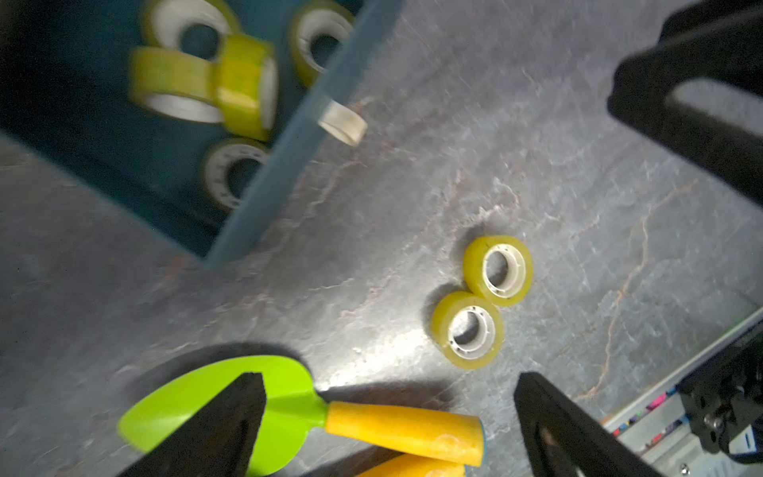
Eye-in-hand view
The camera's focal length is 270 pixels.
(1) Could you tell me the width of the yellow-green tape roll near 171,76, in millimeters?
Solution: Probably around 40 mm.
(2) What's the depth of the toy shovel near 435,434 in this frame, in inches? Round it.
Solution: It's roughly 7 in from the lens.
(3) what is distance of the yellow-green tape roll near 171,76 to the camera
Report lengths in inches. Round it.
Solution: 5 in or so.
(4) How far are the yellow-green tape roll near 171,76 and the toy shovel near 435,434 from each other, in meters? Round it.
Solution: Just about 0.23 m.
